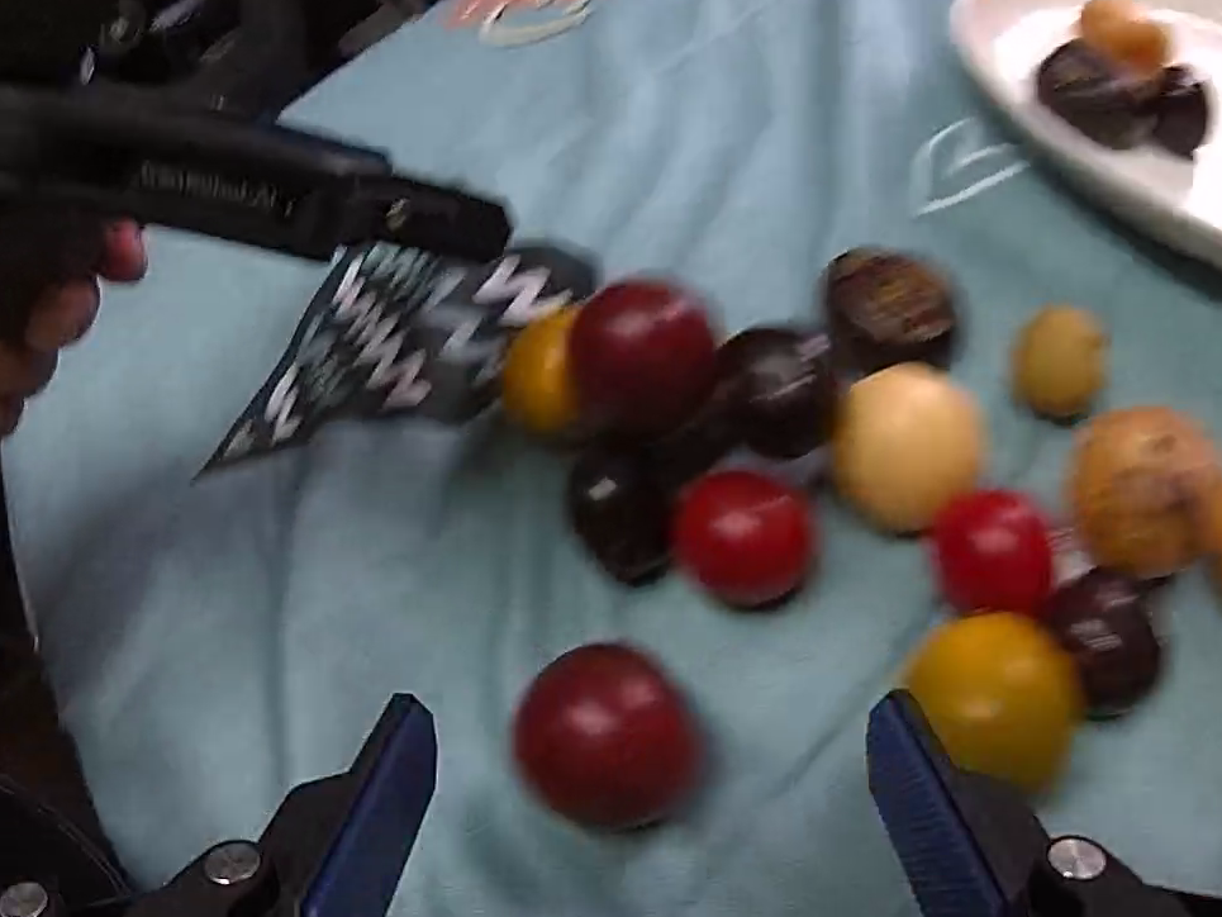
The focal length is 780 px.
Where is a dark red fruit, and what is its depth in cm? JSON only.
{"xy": [611, 732], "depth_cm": 14.6}
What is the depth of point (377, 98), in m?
0.379
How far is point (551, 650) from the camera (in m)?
0.189
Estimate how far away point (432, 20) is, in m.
0.423
